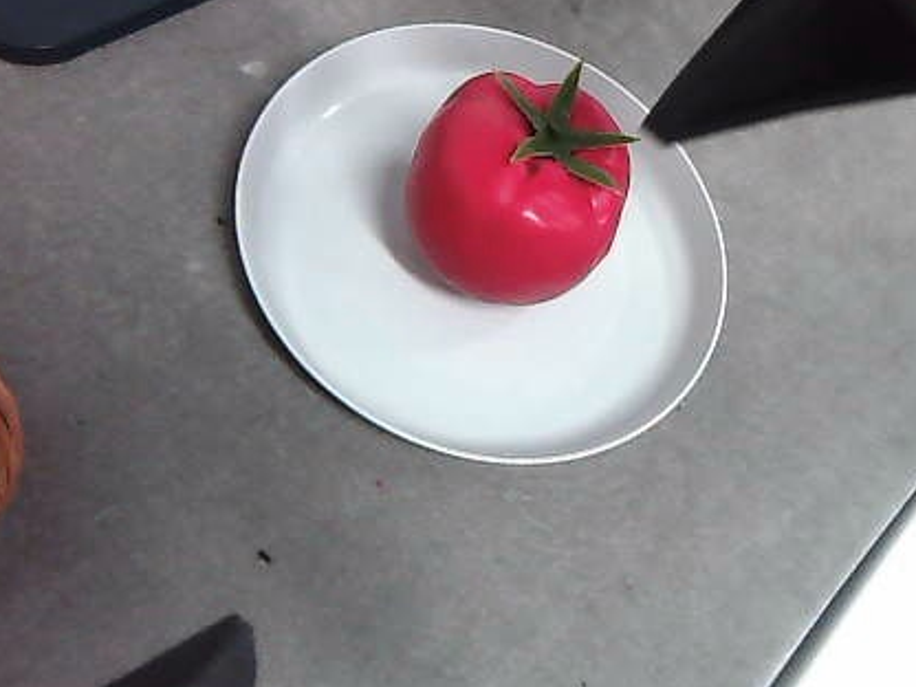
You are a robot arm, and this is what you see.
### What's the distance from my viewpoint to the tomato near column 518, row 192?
12.9 inches

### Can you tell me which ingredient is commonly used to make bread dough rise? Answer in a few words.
Yeast

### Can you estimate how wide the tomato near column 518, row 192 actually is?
3.0 inches

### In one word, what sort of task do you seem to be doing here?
Pick-and-place

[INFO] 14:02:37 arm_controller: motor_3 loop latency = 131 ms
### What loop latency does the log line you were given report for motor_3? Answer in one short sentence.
The log line reports a loop latency of 131 ms for motor_3.

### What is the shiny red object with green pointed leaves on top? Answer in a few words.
A tomato, possibly a toy

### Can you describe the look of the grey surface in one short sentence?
The grey surface looks mottled, with a few small dark specks on it.

